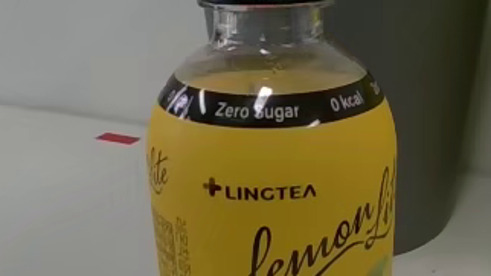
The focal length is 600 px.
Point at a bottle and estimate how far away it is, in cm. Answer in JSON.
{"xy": [272, 182], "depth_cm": 12.3}
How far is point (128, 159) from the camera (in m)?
0.551
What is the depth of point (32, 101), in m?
0.696
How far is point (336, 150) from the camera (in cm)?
12.5
